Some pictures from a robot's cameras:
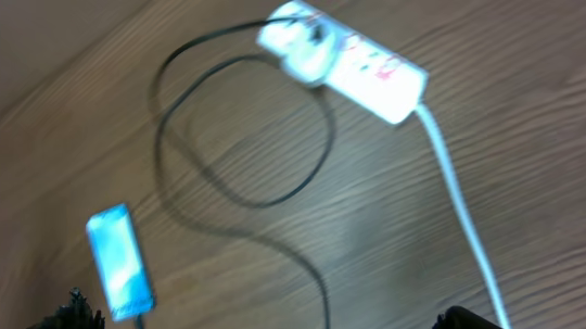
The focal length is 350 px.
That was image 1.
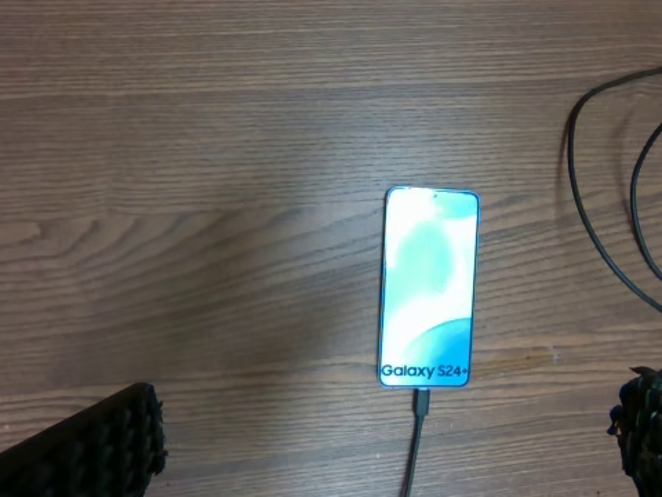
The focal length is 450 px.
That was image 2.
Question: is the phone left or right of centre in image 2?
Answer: right

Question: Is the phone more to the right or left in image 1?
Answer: left

